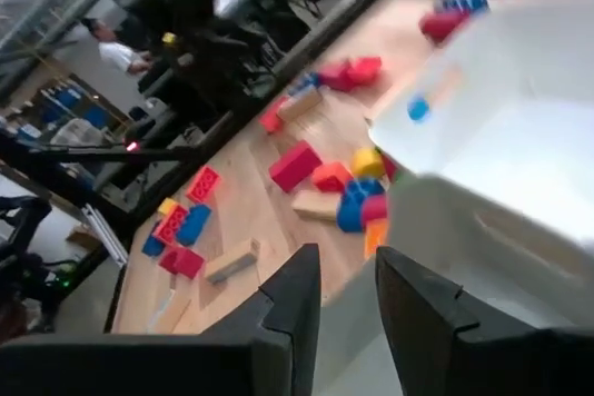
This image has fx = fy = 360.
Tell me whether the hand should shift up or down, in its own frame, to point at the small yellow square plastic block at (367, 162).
down
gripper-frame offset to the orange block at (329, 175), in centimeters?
right by 0.5 centimeters; down by 5.3 centimeters; forward by 25.7 centimeters
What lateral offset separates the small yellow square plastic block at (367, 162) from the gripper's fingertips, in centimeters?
right by 4.0 centimeters
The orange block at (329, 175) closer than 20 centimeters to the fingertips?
no
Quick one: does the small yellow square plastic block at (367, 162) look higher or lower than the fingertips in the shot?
higher
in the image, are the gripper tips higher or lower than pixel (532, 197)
lower
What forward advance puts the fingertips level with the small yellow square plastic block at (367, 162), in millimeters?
239 millimeters
